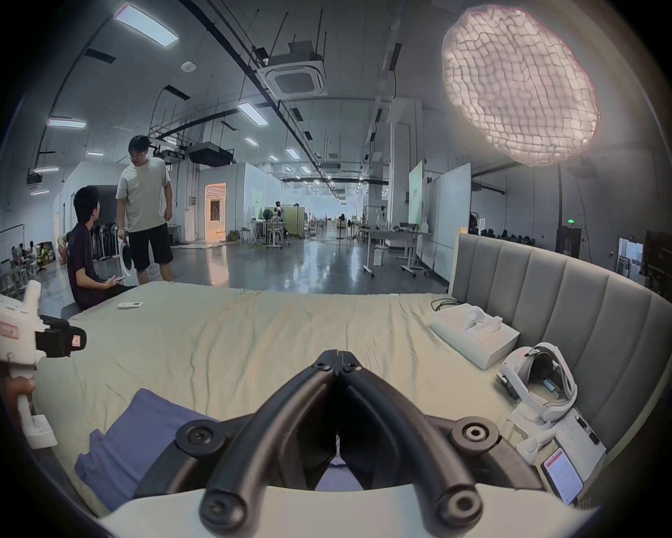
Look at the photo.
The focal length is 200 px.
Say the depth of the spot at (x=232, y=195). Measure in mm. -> 6451 millimeters.
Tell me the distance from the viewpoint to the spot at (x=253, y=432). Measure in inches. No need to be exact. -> The camera is 2 inches from the spot at (x=253, y=432).
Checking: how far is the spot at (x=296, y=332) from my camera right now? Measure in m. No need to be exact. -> It's roughly 0.66 meters from the lens.
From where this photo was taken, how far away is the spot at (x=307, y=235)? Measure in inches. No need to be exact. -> Maybe 269 inches.
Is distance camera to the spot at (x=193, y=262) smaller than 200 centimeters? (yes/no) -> No
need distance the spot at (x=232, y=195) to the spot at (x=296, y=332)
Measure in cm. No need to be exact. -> ~749 centimeters
